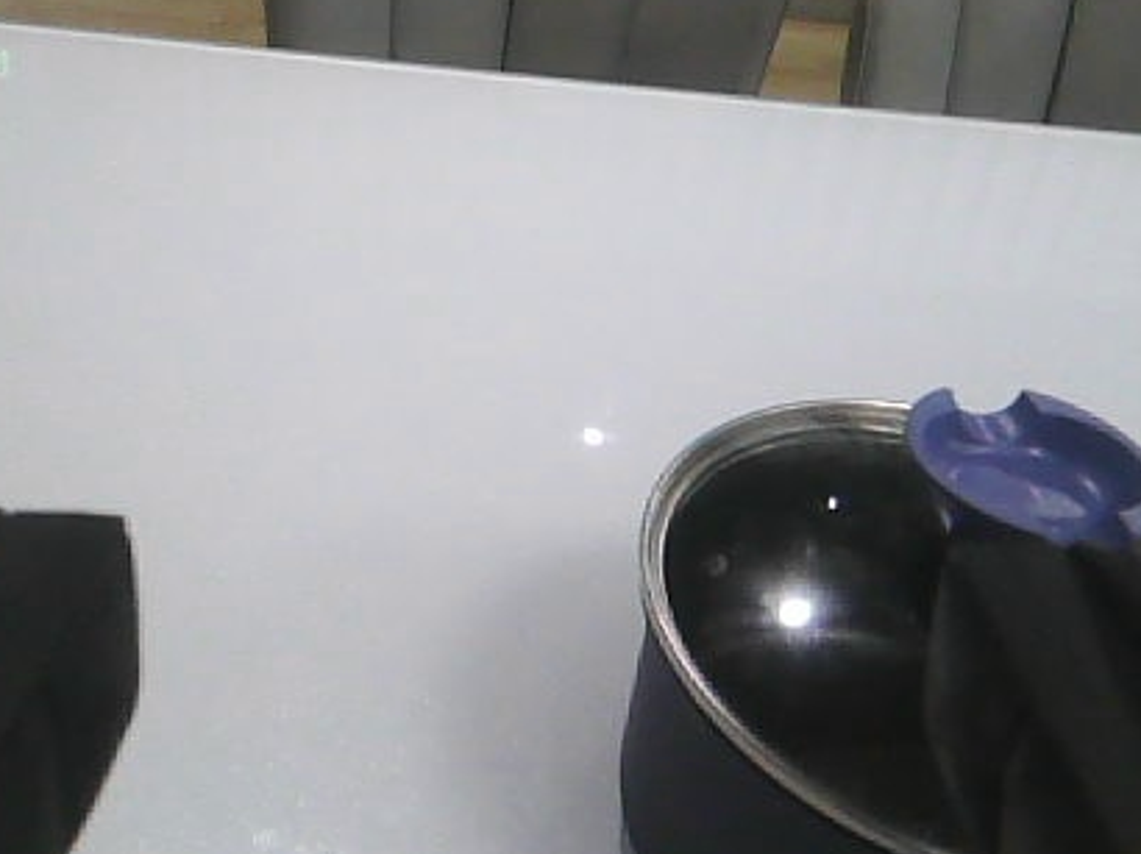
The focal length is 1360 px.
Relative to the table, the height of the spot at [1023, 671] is 26.0 centimeters.
